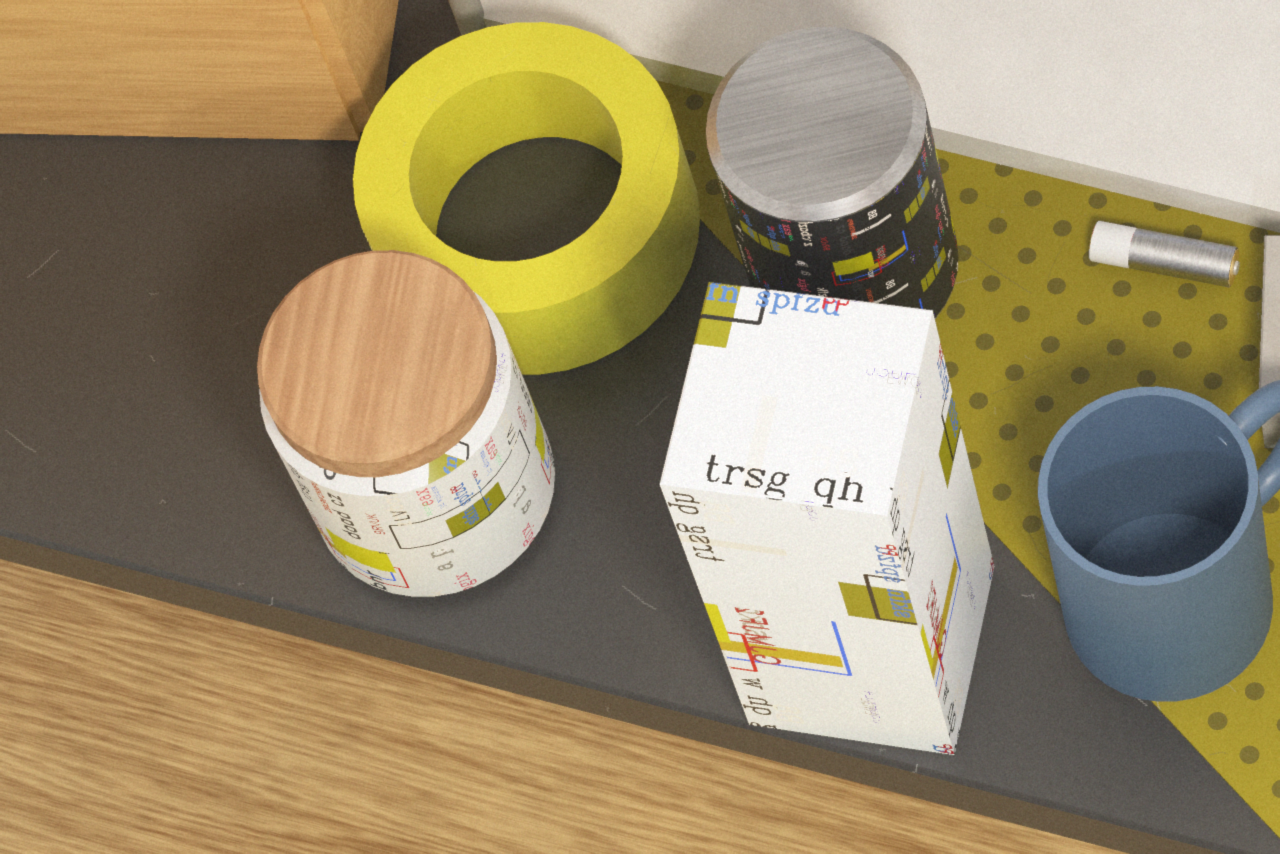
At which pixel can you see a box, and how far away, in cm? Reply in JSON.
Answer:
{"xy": [831, 515], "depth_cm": 152.1}

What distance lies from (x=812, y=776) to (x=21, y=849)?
41.5 cm

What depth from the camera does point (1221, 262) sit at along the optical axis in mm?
1729

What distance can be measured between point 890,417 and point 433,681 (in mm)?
1110

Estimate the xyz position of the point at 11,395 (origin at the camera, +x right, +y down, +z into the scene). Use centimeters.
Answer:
(-22.5, -1.1, 180.2)

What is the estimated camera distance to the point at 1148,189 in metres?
1.752

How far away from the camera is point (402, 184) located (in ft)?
5.760

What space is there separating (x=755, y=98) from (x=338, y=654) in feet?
3.272

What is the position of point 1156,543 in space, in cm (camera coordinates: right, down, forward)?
(17.5, 3.9, 169.7)

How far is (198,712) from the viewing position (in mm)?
2625

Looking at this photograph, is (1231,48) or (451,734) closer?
(1231,48)

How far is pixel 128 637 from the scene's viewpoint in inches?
104.37

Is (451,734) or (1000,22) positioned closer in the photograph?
(1000,22)

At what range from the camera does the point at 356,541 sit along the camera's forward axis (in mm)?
1702

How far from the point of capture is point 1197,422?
1628 millimetres

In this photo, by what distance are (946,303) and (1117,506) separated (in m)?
0.108

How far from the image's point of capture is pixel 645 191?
5.704ft
